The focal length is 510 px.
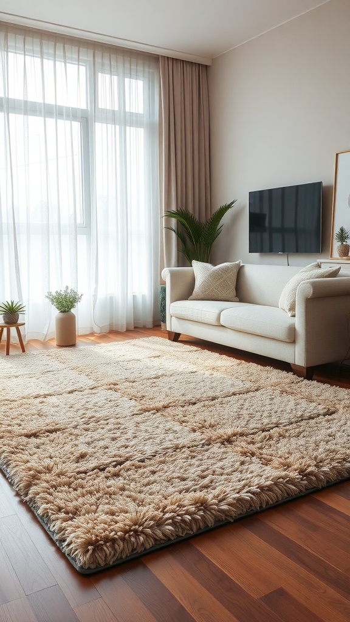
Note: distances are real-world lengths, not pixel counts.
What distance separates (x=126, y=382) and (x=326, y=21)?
11.3 ft

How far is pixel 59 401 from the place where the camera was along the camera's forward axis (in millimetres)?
2869

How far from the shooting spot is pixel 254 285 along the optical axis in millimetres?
4555

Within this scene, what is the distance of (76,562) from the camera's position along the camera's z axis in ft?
4.78

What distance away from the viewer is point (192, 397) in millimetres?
2904

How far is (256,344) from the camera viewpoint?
3721 millimetres

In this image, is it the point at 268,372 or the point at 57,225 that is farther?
the point at 57,225

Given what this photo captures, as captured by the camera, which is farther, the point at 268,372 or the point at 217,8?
the point at 217,8

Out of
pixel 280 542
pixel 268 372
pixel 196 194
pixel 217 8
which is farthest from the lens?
pixel 196 194

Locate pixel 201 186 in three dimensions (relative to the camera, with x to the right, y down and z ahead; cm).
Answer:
(30, -141, 580)

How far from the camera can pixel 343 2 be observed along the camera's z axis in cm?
412

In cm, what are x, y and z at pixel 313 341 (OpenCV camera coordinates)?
(89, 20, 332)

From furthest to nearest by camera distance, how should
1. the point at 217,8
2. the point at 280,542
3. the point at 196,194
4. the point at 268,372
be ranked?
the point at 196,194 > the point at 217,8 > the point at 268,372 > the point at 280,542

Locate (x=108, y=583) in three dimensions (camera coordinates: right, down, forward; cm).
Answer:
(-18, 74, 139)

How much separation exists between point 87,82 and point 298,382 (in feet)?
12.1

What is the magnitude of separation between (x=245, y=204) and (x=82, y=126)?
1822mm

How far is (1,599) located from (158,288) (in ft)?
15.0

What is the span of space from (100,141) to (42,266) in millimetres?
1415

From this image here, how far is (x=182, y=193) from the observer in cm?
573

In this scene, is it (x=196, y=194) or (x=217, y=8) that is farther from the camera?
(x=196, y=194)

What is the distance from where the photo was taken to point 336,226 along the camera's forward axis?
4.22 meters

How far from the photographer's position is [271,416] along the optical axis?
2.55m

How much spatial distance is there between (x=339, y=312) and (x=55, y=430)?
2.03 meters
